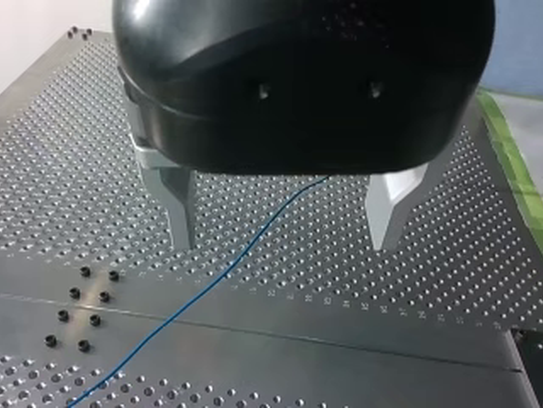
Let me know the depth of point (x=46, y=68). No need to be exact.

894 millimeters

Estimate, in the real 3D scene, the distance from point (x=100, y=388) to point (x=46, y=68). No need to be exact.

657 millimeters

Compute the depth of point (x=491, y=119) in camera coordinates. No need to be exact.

959 millimeters

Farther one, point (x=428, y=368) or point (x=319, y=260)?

Point (x=319, y=260)

